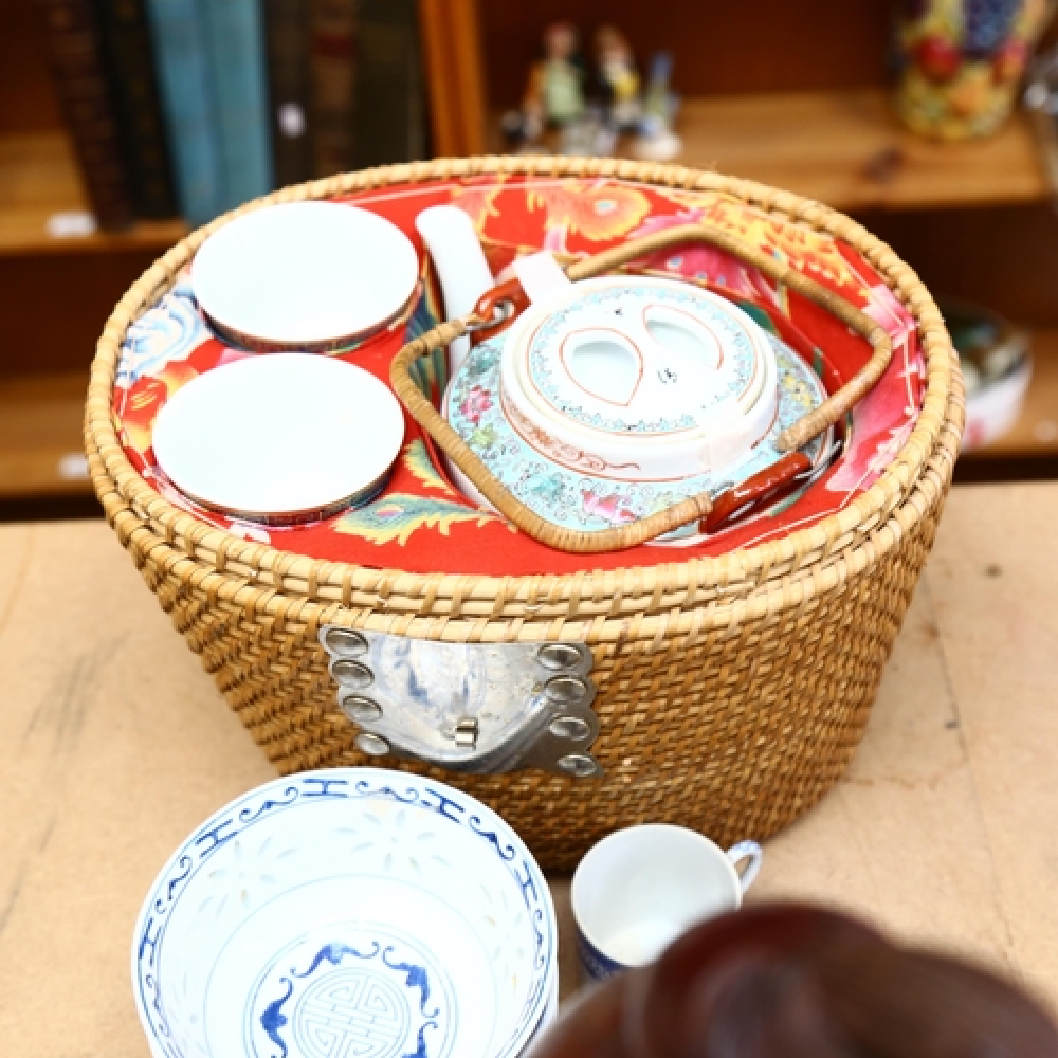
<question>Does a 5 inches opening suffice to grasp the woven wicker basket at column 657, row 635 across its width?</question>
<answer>no</answer>
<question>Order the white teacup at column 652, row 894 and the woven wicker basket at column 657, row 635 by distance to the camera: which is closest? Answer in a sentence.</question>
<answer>The woven wicker basket is nearer the lens.</answer>
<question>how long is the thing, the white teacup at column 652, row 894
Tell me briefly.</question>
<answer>Looks like 2.4 inches.</answer>
